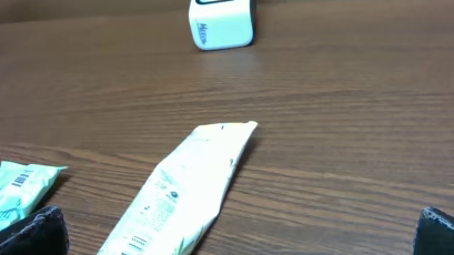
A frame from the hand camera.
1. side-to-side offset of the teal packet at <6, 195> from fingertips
217 millimeters left
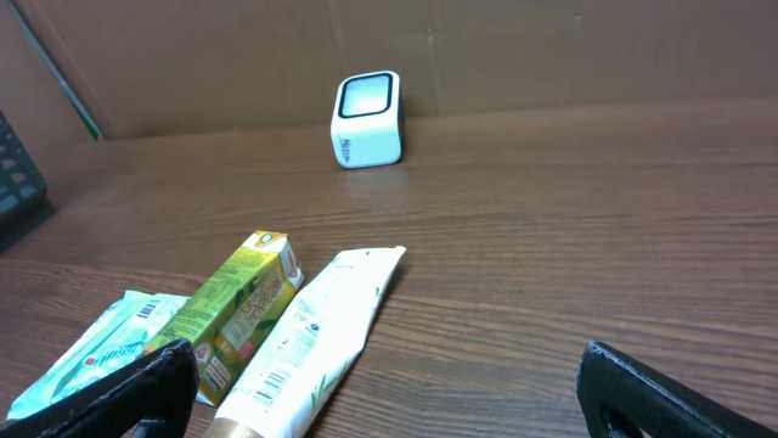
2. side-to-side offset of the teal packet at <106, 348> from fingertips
229 millimeters left
